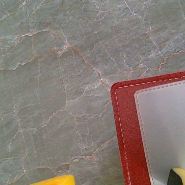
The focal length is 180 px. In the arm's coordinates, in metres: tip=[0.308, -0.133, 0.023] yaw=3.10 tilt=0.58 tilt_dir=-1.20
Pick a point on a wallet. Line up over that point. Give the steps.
Wallet: at (126, 138)
Where the gripper would land: (125, 175)
Offset right in the picture ≈ 0.002 m
Offset up in the picture ≈ 0.020 m
Picture right, in the arm's axes = (cos(yaw), sin(yaw)) = (cos(3.10), sin(3.10)) = (-0.999, 0.042)
Picture up, in the arm's axes = (-sin(yaw), cos(yaw)) = (-0.042, -0.999)
Move = offset right * picture right + offset up * picture up = 0.002 * (-0.999, 0.042) + 0.020 * (-0.042, -0.999) = (-0.003, -0.020) m
Target = tip + move = (0.308, -0.133) + (-0.003, -0.020) = (0.305, -0.153) m
Distance to move = sqrt((-0.003)^2 + (-0.020)^2) = 0.02022 m
Lined up to begin with (within 0.02 m)? 0.02022 >= 0.02, so no
